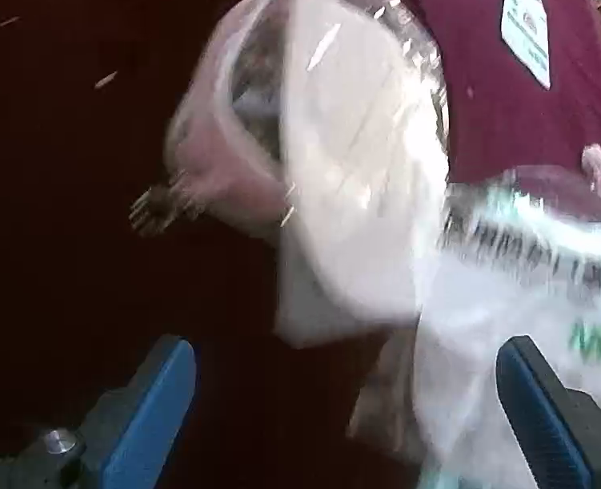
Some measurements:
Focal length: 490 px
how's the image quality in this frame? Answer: Strong motion blur, dark background, bright glare
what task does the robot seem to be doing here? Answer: It seems to be handling or picking up items in plastic packaging.
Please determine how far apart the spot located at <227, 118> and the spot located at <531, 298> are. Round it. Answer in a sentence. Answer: Going straight from the spot located at <227, 118> to the spot located at <531, 298> covers 13 centimetres.
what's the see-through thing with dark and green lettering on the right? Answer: A clear plastic bag or wrapper
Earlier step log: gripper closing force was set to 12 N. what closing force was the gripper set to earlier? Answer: The gripper closing force was set to 12 N.
